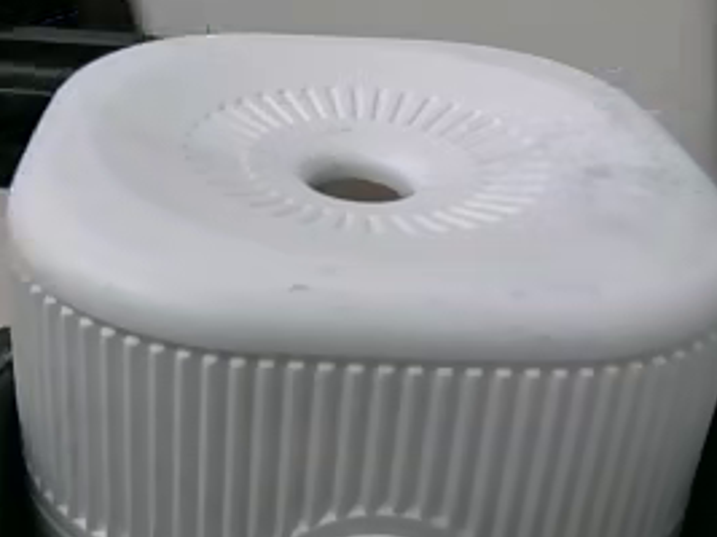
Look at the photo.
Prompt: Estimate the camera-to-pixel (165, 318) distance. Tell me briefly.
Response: I'd estimate 6.6 centimetres.

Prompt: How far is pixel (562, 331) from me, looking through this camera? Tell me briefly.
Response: That's 6.8 centimetres.

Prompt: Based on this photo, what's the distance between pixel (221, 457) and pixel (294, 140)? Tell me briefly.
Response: Close to 3.5 centimetres.

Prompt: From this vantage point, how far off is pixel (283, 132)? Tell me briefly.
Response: Depth: 9.5 centimetres.

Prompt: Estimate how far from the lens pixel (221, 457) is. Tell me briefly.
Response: Pixel (221, 457) sits about 6.9 centimetres away.

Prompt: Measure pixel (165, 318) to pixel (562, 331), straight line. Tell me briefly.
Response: It comes to 2.5 centimetres.

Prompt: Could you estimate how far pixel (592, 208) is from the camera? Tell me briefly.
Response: Maybe 8.0 centimetres.

